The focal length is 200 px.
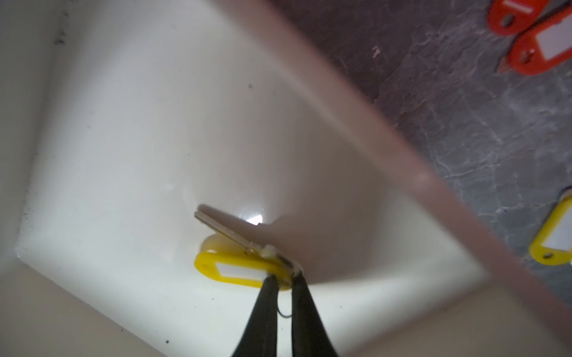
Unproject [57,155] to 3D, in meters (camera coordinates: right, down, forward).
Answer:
(-0.103, -0.008, 0.091)

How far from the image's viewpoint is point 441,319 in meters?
0.090

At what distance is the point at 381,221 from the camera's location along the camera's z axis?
0.261 ft

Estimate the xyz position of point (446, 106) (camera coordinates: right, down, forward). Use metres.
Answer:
(0.102, -0.040, 0.125)

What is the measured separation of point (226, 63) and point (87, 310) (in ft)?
0.574

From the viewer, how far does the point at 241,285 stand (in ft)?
0.328

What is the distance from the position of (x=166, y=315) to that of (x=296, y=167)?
12.4 centimetres

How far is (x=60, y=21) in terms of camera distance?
0.069 m

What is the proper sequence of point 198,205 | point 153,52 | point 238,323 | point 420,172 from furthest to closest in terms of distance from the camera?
1. point 420,172
2. point 238,323
3. point 198,205
4. point 153,52

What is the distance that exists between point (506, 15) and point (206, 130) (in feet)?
0.532

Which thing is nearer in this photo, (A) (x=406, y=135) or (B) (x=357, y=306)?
(B) (x=357, y=306)

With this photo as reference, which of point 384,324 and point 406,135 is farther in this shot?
point 406,135

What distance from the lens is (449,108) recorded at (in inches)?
4.91

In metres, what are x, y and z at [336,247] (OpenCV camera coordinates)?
(0.023, 0.029, 0.087)

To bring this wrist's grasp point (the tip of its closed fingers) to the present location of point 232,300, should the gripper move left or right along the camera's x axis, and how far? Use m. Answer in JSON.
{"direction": "left", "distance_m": 0.028}

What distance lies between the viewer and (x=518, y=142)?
122 mm

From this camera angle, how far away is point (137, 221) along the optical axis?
9.9 centimetres

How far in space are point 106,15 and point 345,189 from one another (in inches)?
3.94

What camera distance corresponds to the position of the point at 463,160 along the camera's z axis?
0.430ft

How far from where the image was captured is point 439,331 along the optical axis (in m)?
0.089

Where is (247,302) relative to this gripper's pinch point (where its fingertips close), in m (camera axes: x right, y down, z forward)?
(-0.019, 0.013, 0.011)

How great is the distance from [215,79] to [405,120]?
12.1 centimetres

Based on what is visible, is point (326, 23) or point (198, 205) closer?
point (198, 205)

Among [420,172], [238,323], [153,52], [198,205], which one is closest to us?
[153,52]

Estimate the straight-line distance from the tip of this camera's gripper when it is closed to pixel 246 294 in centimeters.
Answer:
2.3

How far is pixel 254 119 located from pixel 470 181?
0.151 meters

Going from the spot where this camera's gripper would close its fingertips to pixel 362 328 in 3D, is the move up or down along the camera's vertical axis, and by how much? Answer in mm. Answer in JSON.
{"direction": "down", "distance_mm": 23}
